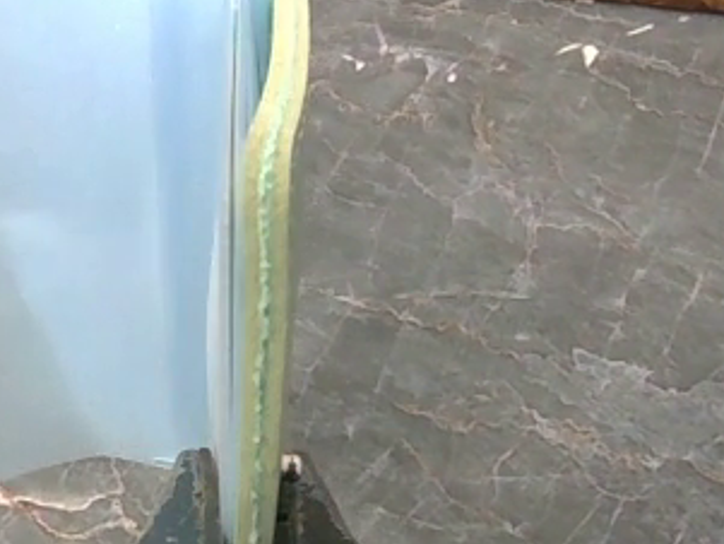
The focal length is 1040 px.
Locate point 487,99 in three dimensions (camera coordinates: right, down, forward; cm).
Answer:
(3.8, -5.3, 33.2)

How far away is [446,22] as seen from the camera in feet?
1.157

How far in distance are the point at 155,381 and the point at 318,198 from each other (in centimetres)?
15.8

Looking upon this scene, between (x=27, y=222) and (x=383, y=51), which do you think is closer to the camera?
(x=27, y=222)

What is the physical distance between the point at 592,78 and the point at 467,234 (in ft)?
0.218

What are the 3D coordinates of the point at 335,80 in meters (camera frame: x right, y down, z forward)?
(-0.010, -0.062, 0.348)

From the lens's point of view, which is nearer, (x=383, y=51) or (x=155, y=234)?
(x=155, y=234)

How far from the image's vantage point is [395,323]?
29.4cm

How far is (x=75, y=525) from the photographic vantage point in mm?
276

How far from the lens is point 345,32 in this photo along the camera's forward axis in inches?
14.13

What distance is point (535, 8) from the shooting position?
349 mm

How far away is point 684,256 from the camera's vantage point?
29.0 cm

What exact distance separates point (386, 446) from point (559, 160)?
0.334 feet

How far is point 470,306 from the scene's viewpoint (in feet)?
0.962

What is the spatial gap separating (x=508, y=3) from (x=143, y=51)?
8.85 inches

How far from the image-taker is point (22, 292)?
0.537 feet

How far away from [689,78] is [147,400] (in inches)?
8.42

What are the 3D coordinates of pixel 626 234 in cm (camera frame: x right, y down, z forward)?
(7.2, -1.0, 29.7)

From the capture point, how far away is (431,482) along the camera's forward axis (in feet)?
0.874

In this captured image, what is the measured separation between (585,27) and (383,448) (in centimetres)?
15.4
